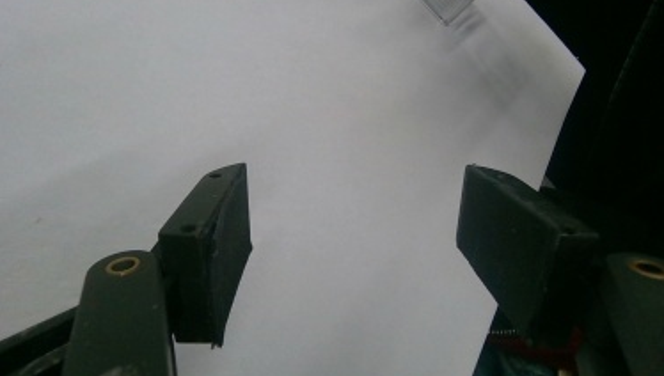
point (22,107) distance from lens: 6 inches
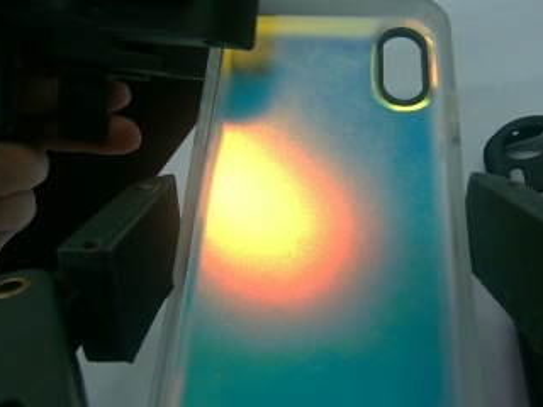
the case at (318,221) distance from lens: 4 inches
